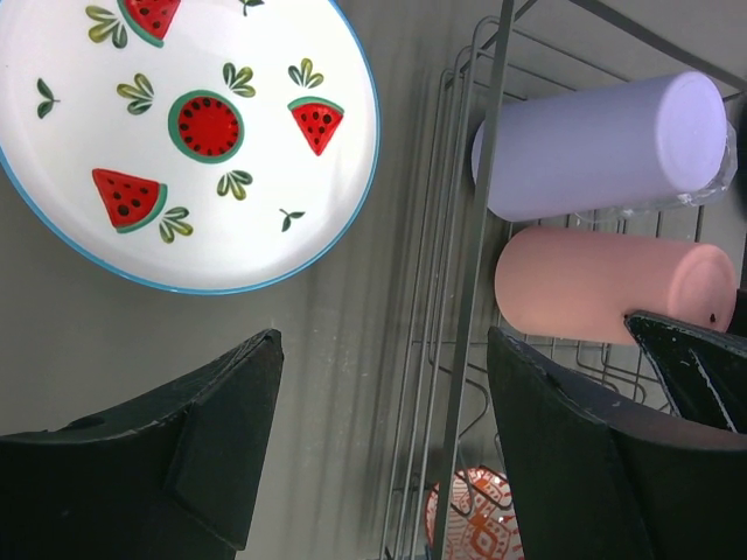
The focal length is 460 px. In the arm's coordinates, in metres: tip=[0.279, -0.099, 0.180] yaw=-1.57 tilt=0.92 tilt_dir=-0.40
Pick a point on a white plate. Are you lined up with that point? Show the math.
White plate: pixel (235, 201)
Going straight down, the gripper lands at: (270, 301)
Gap right in the picture ≈ -0.022 m
Gap up in the picture ≈ 0.062 m
Picture right, in the arm's axes = (cos(yaw), sin(yaw)) = (cos(-1.57), sin(-1.57)) = (0.001, -1.000)
Picture up, in the arm's axes = (-sin(yaw), cos(yaw)) = (1.000, 0.001)
Move = gap right × picture right + gap up × picture up = -0.022 × (0.001, -1.000) + 0.062 × (1.000, 0.001) = (0.062, 0.022) m
Goal = tip + move = (0.279, -0.099) + (0.062, 0.022) = (0.341, -0.077) m
Distance to move = √(0.062² + 0.022²) = 0.066 m
Lined up (within 0.02 m)? 0.066 ≥ 0.02, so no
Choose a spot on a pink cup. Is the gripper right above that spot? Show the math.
Pink cup: pixel (566, 282)
Going straight down, the gripper lands at: (270, 301)
Gap right in the picture ≈ 0.178 m
Gap up in the picture ≈ 0.011 m
Picture right, in the arm's axes = (cos(yaw), sin(yaw)) = (cos(-1.57), sin(-1.57)) = (0.001, -1.000)
Picture up, in the arm's axes = (-sin(yaw), cos(yaw)) = (1.000, 0.001)
Move = gap right × picture right + gap up × picture up = 0.178 × (0.001, -1.000) + 0.011 × (1.000, 0.001) = (0.011, -0.178) m
Goal = tip + move = (0.279, -0.099) + (0.011, -0.178) = (0.290, -0.277) m
Distance to move = √(0.011² + (-0.178)²) = 0.178 m
Lined up (within 0.02 m)? 0.178 ≥ 0.02, so no
